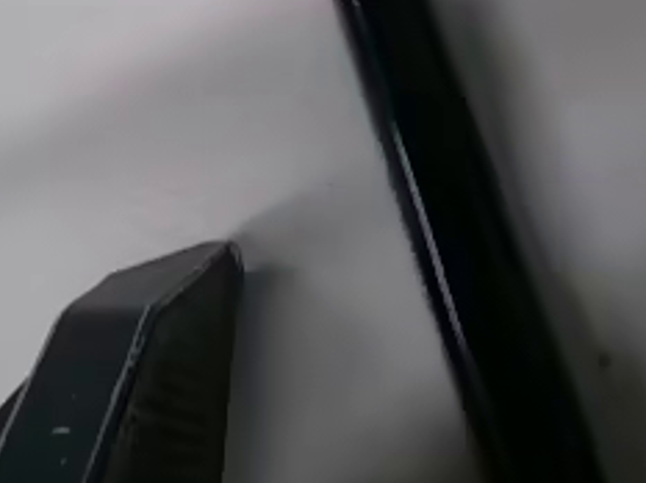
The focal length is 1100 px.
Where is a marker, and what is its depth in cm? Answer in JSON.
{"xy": [450, 256], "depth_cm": 10.6}
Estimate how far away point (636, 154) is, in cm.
11.7
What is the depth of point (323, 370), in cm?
11.0
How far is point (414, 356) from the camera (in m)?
0.110
